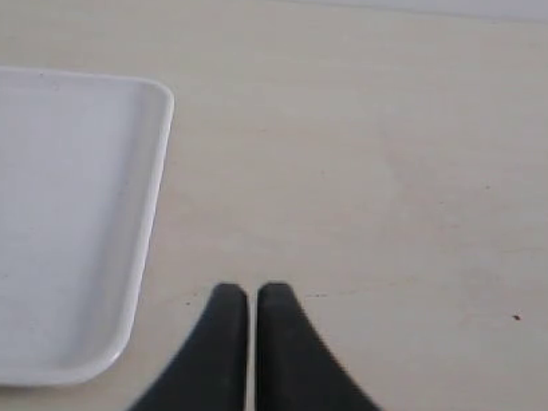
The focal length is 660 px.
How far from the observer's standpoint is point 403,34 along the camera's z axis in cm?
62.9

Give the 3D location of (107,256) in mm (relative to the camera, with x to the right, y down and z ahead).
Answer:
(-91, 28, 363)

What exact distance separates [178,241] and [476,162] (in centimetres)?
22.4

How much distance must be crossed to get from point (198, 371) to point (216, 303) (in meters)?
0.02

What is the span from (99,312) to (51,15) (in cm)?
35.6

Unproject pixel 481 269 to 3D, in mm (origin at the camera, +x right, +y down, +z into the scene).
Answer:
(119, 37, 387)

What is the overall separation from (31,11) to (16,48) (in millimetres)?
73

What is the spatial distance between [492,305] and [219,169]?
0.19 meters

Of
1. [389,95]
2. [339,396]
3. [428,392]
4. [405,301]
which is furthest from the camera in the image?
[389,95]

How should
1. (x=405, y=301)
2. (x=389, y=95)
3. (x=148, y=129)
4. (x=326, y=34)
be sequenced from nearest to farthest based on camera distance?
(x=405, y=301)
(x=148, y=129)
(x=389, y=95)
(x=326, y=34)

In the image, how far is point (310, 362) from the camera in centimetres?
9.0

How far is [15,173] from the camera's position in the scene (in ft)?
1.34

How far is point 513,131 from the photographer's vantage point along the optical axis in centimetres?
50.8

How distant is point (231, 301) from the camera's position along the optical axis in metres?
0.11

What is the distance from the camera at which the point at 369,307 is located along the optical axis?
0.36 meters

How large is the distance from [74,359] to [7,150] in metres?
0.18

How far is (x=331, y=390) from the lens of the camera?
83 millimetres

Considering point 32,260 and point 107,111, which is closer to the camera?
point 32,260

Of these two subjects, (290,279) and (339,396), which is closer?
(339,396)

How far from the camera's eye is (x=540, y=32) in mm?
662

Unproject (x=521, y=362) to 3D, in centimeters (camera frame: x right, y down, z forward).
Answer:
(12.3, 7.7, 34.0)

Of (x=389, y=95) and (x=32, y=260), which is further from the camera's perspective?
(x=389, y=95)

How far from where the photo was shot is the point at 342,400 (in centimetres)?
8.1
